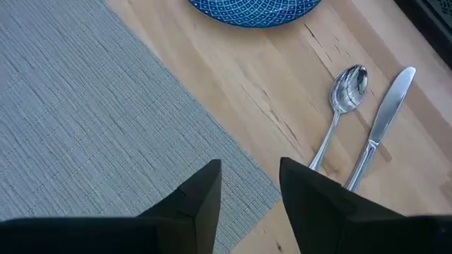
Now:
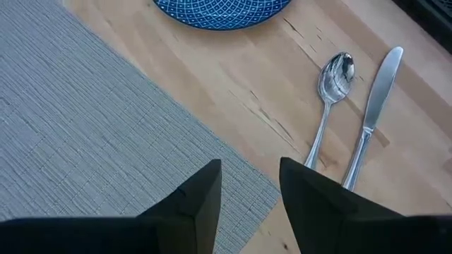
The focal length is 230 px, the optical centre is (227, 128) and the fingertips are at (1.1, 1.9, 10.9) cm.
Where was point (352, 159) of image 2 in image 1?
[354, 170]
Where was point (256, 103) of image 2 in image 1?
[267, 103]
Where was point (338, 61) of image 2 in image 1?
[353, 72]
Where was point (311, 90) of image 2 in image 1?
[322, 97]
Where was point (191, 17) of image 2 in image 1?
[213, 9]
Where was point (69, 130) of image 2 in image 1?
[77, 105]
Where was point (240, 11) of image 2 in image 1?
[263, 10]
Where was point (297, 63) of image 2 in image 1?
[312, 70]
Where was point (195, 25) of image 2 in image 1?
[218, 17]
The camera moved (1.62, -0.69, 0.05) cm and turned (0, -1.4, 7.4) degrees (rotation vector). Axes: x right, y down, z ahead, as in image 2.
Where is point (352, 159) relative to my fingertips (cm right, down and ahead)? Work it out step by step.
Match in image 1: (354, 170)
Lens distortion: small
With the camera's turn undone = (354, 170) rotated by (0, 1.4, -7.4) degrees = (366, 153)
Shift in x = 366 - 352 = 14 px
Pixels from centre = 366 - 227 = 139 px
Depth = (focal length * move right - pixels from centre * move ahead) / shift = (230 * 1.62 - 139 * 0.05) / 14 = (372.6 - 6.95) / 14 = 365.65 / 14 = 26.1 cm
Right of the camera = (x - centre x) * depth / focal length = (352 - 227) * 26.1 / 230 = 14.2 cm
Down from the camera = (y - centre y) * depth / focal length = (159 - 128) * 26.1 / 230 = 3.5 cm
Offset = (right, down, depth) - fingertips = (14.2, 3.5, 26.1) - (1.1, 1.9, 10.9) = (13.1, 1.6, 15.2) cm
Is that point where the fingertips would close? no
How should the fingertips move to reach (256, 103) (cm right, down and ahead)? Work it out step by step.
Match in image 1: (267, 103)
Lens distortion: small
With the camera's turn undone = (267, 103) rotated by (0, 1.4, -7.4) degrees = (269, 98)
Shift in x = 269 - 256 = 13 px
Pixels from centre = 269 - 227 = 42 px
Depth = (focal length * move right - pixels from centre * move ahead) / shift = (230 * 1.62 - 42 * 0.05) / 13 = (372.6 - 2.1) / 13 = 370.5 / 13 = 28.5 cm
Right of the camera = (x - centre x) * depth / focal length = (256 - 227) * 28.5 / 230 = 3.6 cm
Down from the camera = (y - centre y) * depth / focal length = (103 - 128) * 28.5 / 230 = -3.1 cm
Offset = (right, down, depth) - fingertips = (3.6, -3.1, 28.5) - (1.1, 1.9, 10.9) = (2.5, -5.0, 17.6) cm
Is that point where the fingertips would close? no
